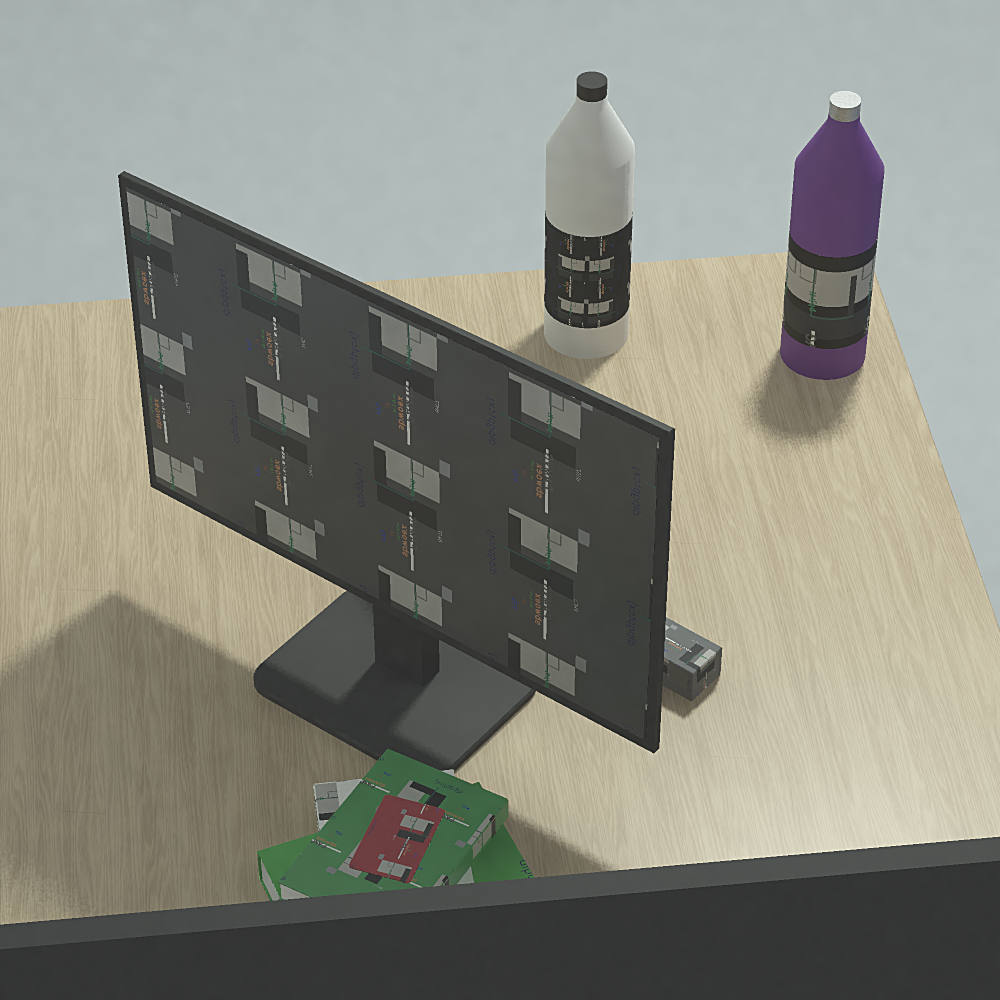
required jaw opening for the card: 5 centimetres
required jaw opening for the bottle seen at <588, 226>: 9 centimetres
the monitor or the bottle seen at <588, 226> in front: The monitor
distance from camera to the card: 243 centimetres
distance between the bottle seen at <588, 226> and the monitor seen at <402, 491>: 52 centimetres
